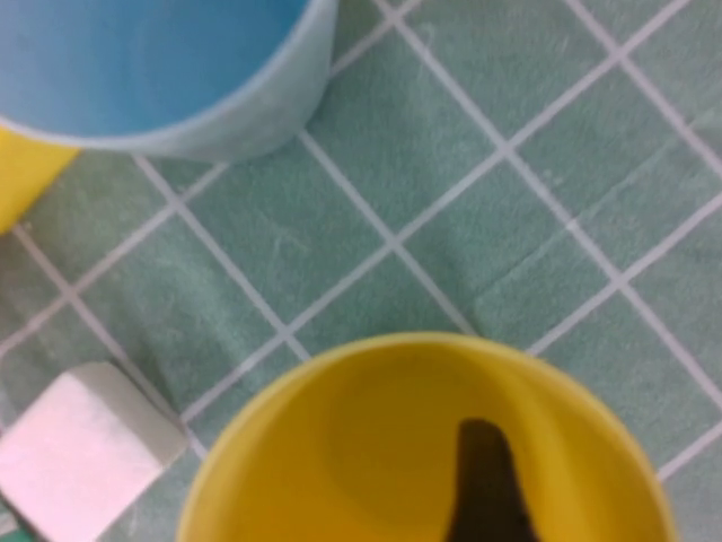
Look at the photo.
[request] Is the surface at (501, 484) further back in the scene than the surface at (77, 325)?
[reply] No.
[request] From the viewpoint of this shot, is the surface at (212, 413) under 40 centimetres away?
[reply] Yes.
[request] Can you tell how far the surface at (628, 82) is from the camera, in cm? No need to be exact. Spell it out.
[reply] Twenty-one centimetres.
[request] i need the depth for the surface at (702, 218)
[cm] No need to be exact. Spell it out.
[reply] Twenty-one centimetres.
